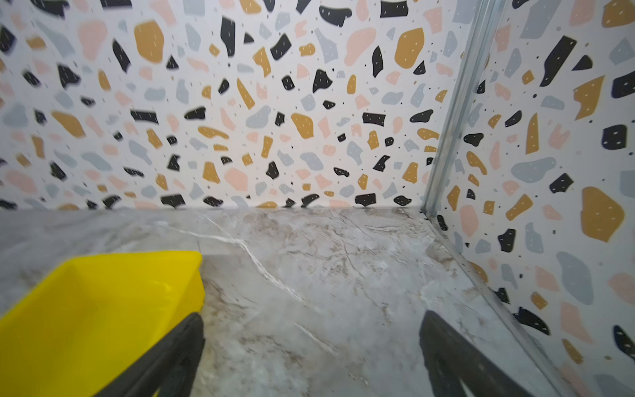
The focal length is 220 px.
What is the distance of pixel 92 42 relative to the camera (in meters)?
0.407

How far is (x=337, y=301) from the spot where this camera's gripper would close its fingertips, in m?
0.267

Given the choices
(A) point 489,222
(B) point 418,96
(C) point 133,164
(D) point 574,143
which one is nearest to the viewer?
(D) point 574,143

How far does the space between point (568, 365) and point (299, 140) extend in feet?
1.772

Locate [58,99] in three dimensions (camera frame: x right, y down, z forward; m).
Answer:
(-0.507, -0.180, 0.445)

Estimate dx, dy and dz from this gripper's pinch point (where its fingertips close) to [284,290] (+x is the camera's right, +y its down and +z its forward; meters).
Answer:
(-0.044, 0.091, 0.259)

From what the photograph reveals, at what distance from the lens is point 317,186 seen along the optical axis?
56.0 cm

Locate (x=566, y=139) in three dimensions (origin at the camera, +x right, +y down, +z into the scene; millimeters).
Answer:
(349, -72, 307)

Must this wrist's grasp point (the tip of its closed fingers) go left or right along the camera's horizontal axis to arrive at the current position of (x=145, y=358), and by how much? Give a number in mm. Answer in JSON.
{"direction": "left", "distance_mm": 50}

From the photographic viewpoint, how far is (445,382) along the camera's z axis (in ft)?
0.260

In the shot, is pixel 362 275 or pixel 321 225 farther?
pixel 321 225

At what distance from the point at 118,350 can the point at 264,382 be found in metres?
0.187

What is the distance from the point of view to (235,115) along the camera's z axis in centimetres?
47.8

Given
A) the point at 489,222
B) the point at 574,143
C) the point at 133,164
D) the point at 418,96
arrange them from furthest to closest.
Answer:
the point at 133,164
the point at 418,96
the point at 489,222
the point at 574,143

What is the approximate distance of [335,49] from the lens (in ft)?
1.412

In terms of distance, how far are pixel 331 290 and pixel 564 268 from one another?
1.061 feet

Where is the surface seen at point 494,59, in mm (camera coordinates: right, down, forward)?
(336, -234, 412)

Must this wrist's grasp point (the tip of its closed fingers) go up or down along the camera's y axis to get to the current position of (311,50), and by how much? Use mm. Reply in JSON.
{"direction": "up", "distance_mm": 311}

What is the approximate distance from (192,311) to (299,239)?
0.711 feet

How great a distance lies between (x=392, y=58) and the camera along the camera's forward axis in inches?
17.37

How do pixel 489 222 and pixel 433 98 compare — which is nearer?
pixel 489 222

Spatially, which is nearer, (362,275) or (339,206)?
(362,275)

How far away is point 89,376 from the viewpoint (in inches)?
9.90

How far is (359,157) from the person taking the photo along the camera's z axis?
1.736ft

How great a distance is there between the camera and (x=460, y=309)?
0.331m

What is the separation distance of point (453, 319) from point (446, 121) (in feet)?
1.243

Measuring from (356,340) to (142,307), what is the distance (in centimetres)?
30.5
